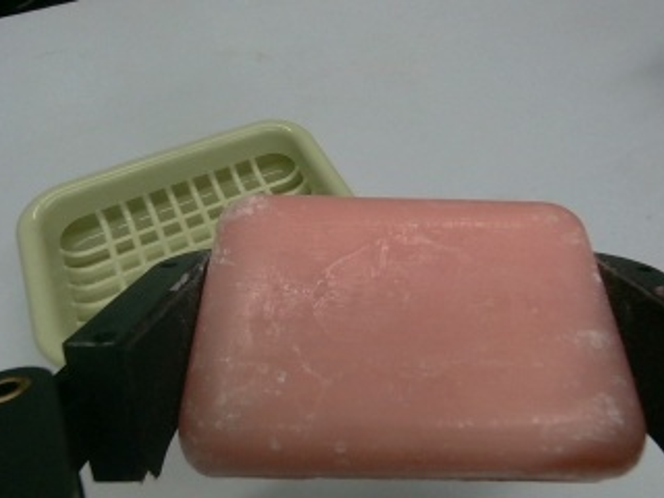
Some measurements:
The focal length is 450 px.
The depth of point 542,200 exceeds that of point 299,318 by 14.9 cm.
From the viewpoint, point 339,115 is farther than point 395,318 by approximately 18.4 cm.
The estimated depth of point 241,86 from the camera is 27.2 cm.
By my estimate, point 148,328 is 6.8 cm from the camera.
In camera coordinates, point 30,21 has a depth of 30.7 cm.
